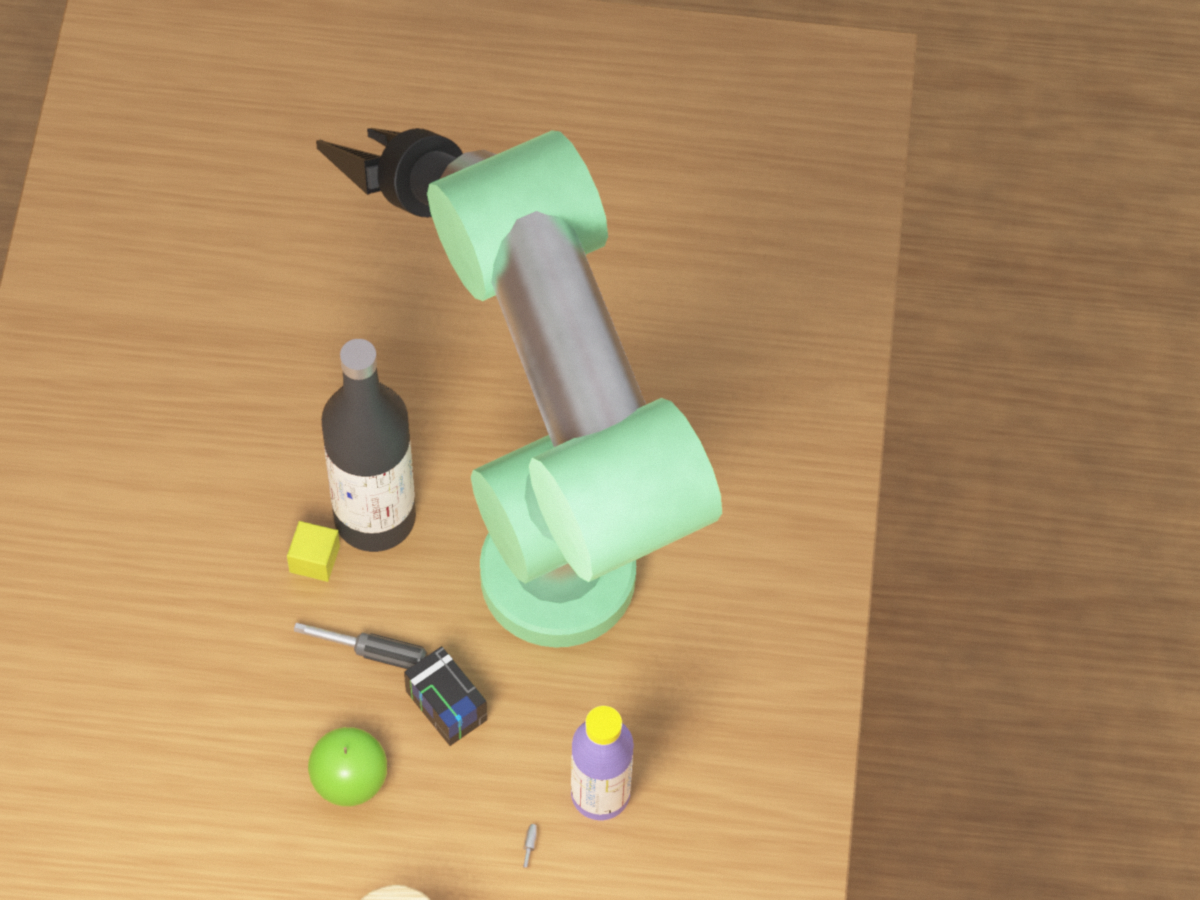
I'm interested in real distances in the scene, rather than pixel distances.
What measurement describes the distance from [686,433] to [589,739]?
1.068 feet

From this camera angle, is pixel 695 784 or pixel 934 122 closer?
pixel 695 784

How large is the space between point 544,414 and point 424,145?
1.145ft

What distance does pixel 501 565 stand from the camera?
2.851 metres

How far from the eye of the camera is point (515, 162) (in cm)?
264.4

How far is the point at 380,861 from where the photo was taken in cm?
275.4

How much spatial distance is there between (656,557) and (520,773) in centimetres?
24.6

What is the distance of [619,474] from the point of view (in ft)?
8.067

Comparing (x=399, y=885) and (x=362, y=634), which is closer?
(x=399, y=885)

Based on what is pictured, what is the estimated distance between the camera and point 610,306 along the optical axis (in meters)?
3.021

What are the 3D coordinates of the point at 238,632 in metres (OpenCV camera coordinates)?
(-0.327, 0.165, 2.854)

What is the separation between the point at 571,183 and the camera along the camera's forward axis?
263.6 centimetres

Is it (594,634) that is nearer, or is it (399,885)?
(399,885)

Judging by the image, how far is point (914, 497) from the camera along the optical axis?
3652 mm

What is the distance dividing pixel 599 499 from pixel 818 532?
19.80 inches

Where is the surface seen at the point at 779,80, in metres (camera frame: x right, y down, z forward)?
(0.179, -0.369, 3.146)

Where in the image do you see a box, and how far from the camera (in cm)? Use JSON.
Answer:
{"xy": [445, 696], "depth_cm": 277.9}

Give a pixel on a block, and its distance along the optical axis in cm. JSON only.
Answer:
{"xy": [313, 551], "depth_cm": 285.3}

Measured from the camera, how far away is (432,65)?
3.147m
